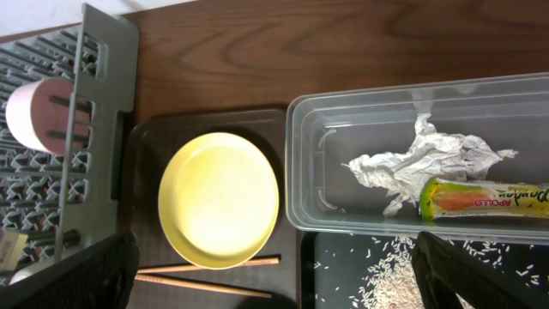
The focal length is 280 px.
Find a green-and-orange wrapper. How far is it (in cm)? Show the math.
Location: (452, 198)
Edge pixels: (484, 181), (484, 215)
Span in pixels = 215 − 181 = 34 px
Actual span ≈ 3.5 cm
Distance = focal length × actual span / span in pixels = 280 × 3.5 / 34 = 28.8 cm
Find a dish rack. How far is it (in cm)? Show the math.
Location: (90, 60)
Edge pixels: (69, 27), (69, 246)
Span in pixels = 246 − 27 = 219 px
Actual span ≈ 32.6 cm
Distance = focal length × actual span / span in pixels = 280 × 32.6 / 219 = 41.7 cm
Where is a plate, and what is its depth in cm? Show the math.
Location: (218, 193)
Edge pixels: (218, 133), (218, 269)
Span in pixels = 269 − 133 = 136 px
Actual span ≈ 18.6 cm
Distance = focal length × actual span / span in pixels = 280 × 18.6 / 136 = 38.3 cm
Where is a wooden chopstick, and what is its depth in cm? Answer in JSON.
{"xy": [177, 282], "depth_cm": 40.2}
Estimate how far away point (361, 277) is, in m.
0.33
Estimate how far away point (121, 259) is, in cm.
8.6
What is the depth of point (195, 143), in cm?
41.0
